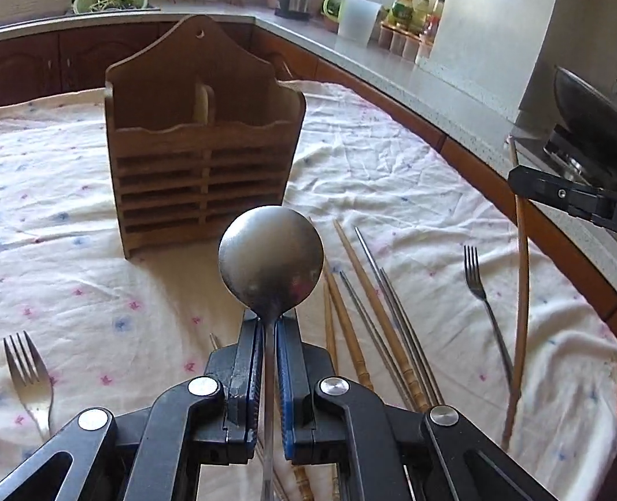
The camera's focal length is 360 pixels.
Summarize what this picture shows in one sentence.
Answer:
A robot gripper holds a metal spoon above a cloth-covered table with a wooden holder, chopsticks and forks on it, in a kitchen.
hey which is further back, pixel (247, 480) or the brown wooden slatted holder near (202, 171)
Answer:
The brown wooden slatted holder near (202, 171)
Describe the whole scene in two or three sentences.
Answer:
A black gripper holds a metal spoon over a table covered with a pale cloth dotted with small pink and blue marks. Wooden and metal chopsticks and two forks lie on the cloth near a brown wooden holder, and another black gripper part at the right is by a long wooden stick. Behind the table, a kitchen counter with brown cabinets runs around the corner, with containers and a dark pan on it.
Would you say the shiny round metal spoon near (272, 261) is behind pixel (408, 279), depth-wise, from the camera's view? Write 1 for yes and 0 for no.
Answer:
0
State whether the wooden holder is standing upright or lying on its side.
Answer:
The wooden holder is standing upright.
